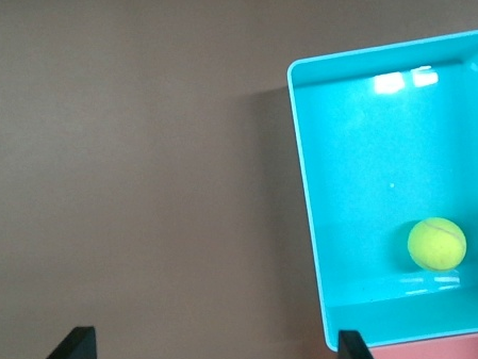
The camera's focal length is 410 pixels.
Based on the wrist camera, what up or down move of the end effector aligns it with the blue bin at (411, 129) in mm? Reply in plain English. In the end effector frame, the vertical misalignment between the approach axis and the blue bin is 94 mm up.
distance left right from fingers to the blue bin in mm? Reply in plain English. The left/right displacement of the blue bin relative to the tool tip is 226 mm to the right.
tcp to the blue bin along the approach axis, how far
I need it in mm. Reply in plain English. The approach depth from the fingertips to the blue bin is about 377 mm.
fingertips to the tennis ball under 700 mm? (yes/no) Yes.
